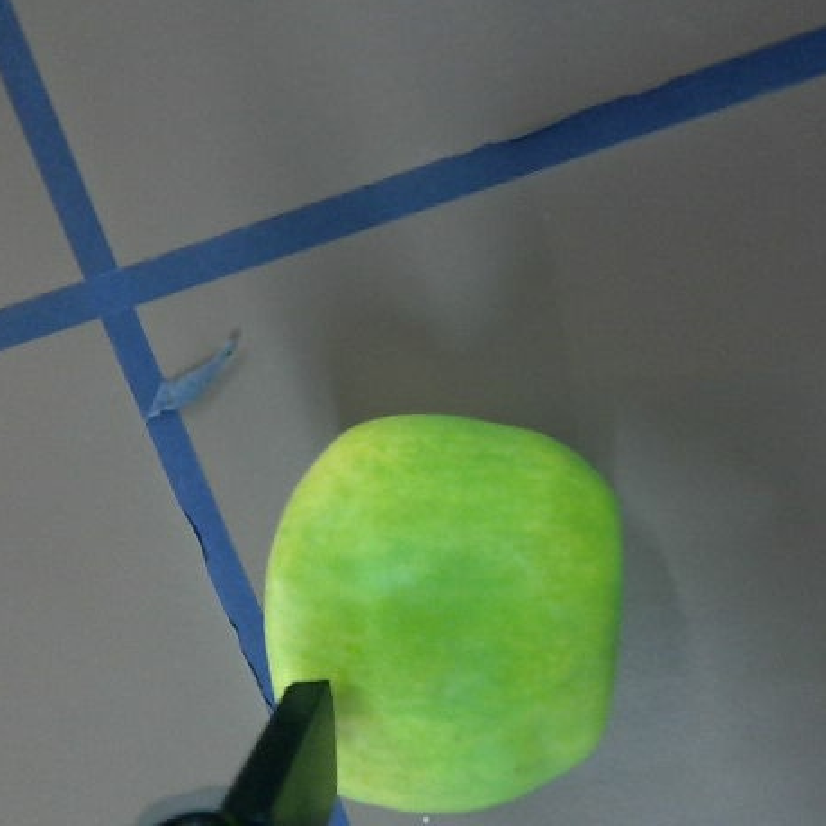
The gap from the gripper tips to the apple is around four centimetres.
